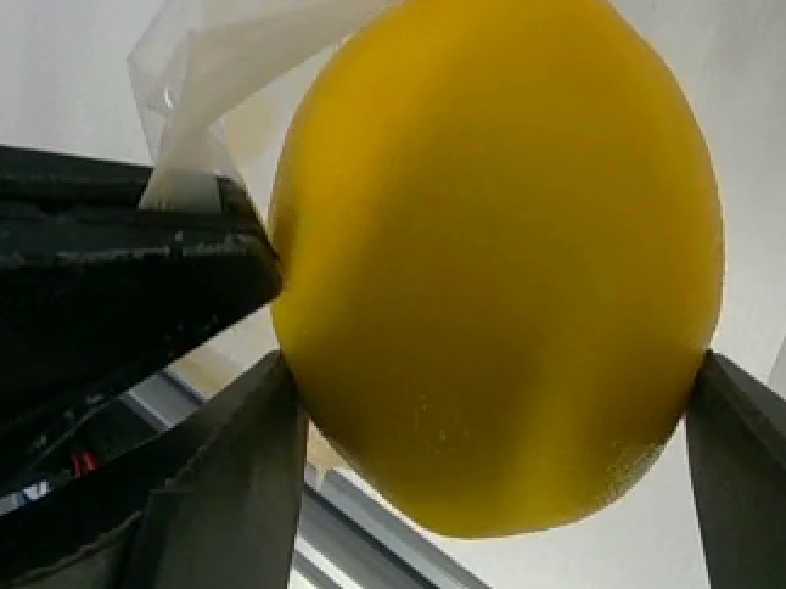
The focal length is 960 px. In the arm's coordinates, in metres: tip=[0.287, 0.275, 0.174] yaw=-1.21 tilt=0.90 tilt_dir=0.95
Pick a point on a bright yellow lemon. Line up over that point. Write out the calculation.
Bright yellow lemon: pixel (500, 239)
Spot straight below the gripper: (497, 370)
Error right in the image ≈ 0.019 m
Error up in the image ≈ 0.026 m
Image right, in the arm's axes = (cos(yaw), sin(yaw)) = (cos(-1.21), sin(-1.21)) = (0.353, -0.936)
Image up, in the arm's axes = (-sin(yaw), cos(yaw)) = (0.936, 0.353)
Move = error right × image right + error up × image up = 0.019 × (0.353, -0.936) + 0.026 × (0.936, 0.353) = (0.031, -0.009) m
Goal = tip + move = (0.287, 0.275) + (0.031, -0.009) = (0.318, 0.266) m
Length of the move = √(0.031² + (-0.009)²) = 0.032 m
Already lined up (within 0.02 m)? 0.032 ≥ 0.02, so no
